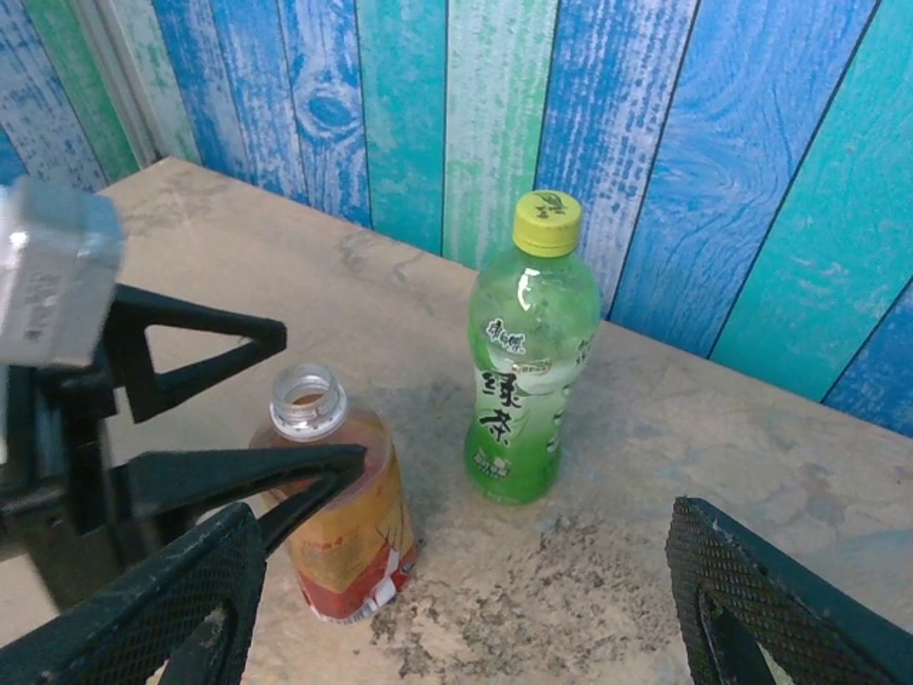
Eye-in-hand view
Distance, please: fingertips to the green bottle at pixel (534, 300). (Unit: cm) approx 17.6 cm
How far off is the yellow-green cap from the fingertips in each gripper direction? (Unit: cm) Shift 3.5 cm to the right, 0.6 cm up and 16.9 cm forward.
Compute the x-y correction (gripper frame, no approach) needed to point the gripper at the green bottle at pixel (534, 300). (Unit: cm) To line the gripper up with the green bottle at pixel (534, 300) in its own frame, it should move 3.2 cm to the right and 3.2 cm down.
